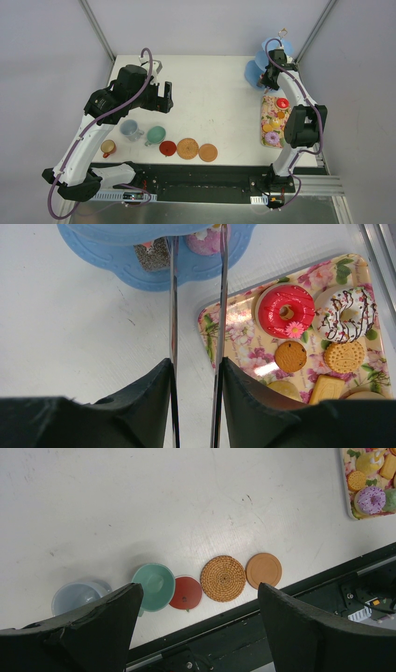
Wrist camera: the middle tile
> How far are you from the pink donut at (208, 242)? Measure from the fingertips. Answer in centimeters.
Close to 14 cm.
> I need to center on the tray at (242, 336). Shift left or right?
I'm going with right.
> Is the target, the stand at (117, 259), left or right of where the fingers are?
left
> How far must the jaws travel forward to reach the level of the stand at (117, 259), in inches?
Something like 6 in.
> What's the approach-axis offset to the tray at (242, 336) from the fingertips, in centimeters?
Around 9 cm forward.
